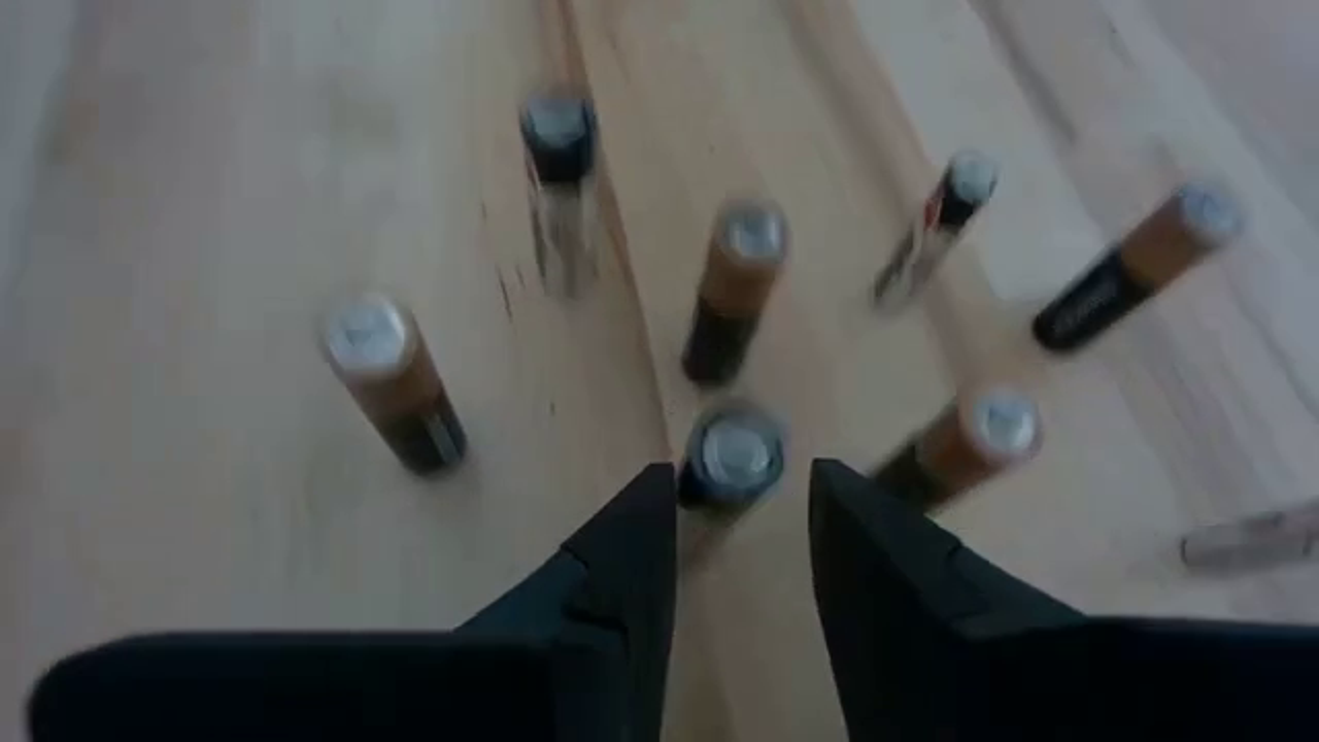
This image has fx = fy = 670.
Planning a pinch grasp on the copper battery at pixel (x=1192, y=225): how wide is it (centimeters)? approximately 1.3 cm
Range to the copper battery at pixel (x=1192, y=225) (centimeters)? approximately 12.6 cm
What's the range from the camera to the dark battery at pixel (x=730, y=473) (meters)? approximately 0.092 m
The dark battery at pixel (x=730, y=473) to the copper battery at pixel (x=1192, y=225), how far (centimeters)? approximately 10.5 cm
